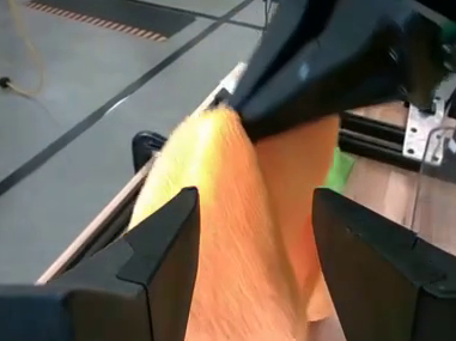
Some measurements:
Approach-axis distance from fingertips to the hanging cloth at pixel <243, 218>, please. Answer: roughly 1.7cm
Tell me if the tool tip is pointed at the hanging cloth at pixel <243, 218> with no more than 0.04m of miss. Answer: yep
